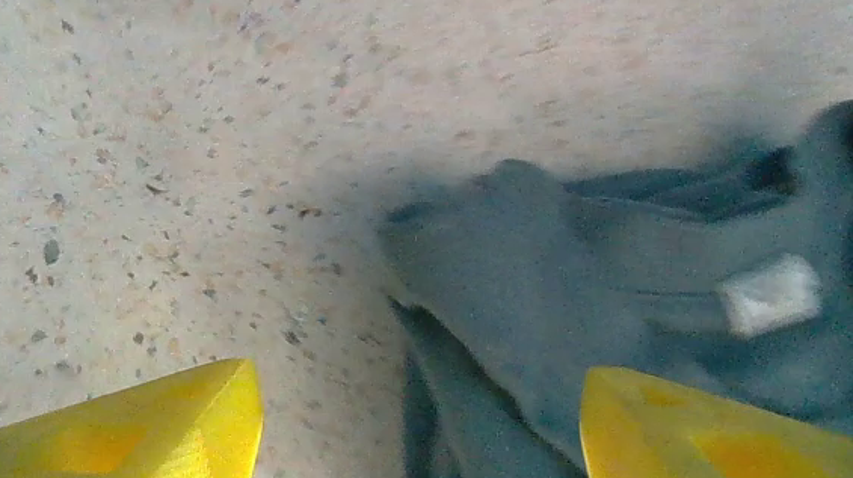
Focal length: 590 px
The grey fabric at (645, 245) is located 8.5 cm from the end effector's fingertips.
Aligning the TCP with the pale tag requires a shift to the right.
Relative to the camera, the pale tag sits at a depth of 16.3 cm.
